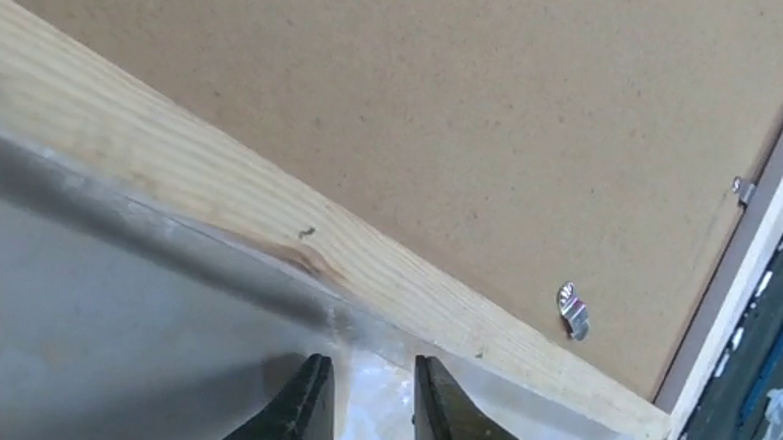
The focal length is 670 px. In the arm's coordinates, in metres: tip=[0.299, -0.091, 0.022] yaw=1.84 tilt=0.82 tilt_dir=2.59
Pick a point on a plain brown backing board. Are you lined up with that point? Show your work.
Plain brown backing board: pixel (519, 81)
Going straight down, the gripper lands at: (345, 358)
Gap right in the picture ≈ 0.049 m
Gap up in the picture ≈ 0.061 m
Picture right, in the arm's axes = (cos(yaw), sin(yaw)) = (cos(1.84), sin(1.84)) = (-0.266, 0.964)
Picture up, in the arm's axes = (-sin(yaw), cos(yaw)) = (-0.964, -0.266)
Move = gap right × picture right + gap up × picture up = 0.049 × (-0.266, 0.964) + 0.061 × (-0.964, -0.266) = (-0.072, 0.031) m
New position = tip + move = (0.299, -0.091) + (-0.072, 0.031) = (0.227, -0.060) m
Length of the move = √((-0.072)² + 0.031²) = 0.078 m
Lined up (within 0.02 m)? 0.078 ≥ 0.02, so no
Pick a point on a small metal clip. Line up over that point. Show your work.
Small metal clip: pixel (573, 311)
Going straight down, the gripper lands at: (345, 358)
Gap right in the picture ≈ 0.092 m
Gap up in the picture ≈ -0.012 m (measured in the arm's xy plane; from this camera angle, the point appears above the landing spot)
Picture right, in the arm's axes = (cos(yaw), sin(yaw)) = (cos(1.84), sin(1.84)) = (-0.266, 0.964)
Picture up, in the arm's axes = (-sin(yaw), cos(yaw)) = (-0.964, -0.266)
Move = gap right × picture right + gap up × picture up = 0.092 × (-0.266, 0.964) + (-0.012) × (-0.964, -0.266) = (-0.013, 0.092) m
New position = tip + move = (0.299, -0.091) + (-0.013, 0.092) = (0.286, 0.001) m
Length of the move = √((-0.013)² + 0.092²) = 0.093 m
Lined up before moving (within 0.02 m)? 0.093 ≥ 0.02, so no
